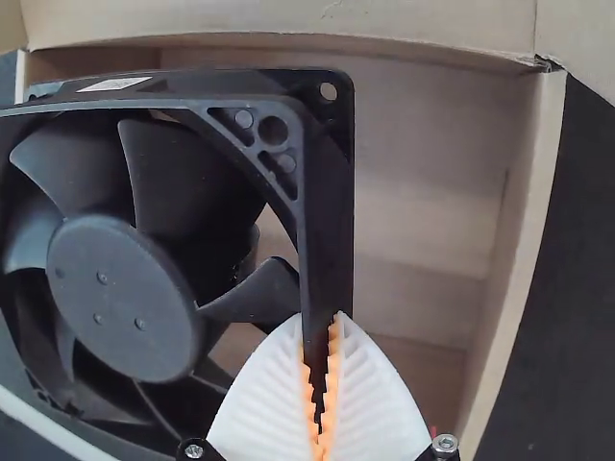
Prompt: How far is pixel <548, 162> from where the picture was taken in centimeters?
Response: About 11.1 cm.

Prompt: What is the distance between the camera and pixel <494, 231> in centimeters?
Response: About 20.9 cm.

Prompt: Would pixel <554, 404> be more than 9.4 cm from the camera in this shot? (yes/no)
Response: Yes.

